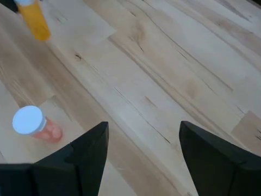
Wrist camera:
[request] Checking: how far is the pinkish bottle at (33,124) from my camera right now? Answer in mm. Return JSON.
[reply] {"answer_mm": 154}
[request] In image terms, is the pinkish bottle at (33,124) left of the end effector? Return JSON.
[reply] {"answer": true}
